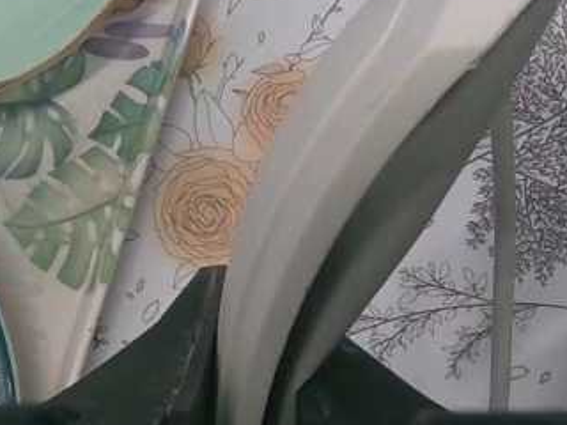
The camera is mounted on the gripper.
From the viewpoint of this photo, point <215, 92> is 9.0 in away.
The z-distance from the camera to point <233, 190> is 9.1 in.
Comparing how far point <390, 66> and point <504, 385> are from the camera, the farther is point <504, 385>.
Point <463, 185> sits 8.7 in from the camera.
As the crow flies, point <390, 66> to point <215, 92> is 6.2 in.
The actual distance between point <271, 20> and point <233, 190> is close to 2.2 in.
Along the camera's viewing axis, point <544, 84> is 8.5 in out.
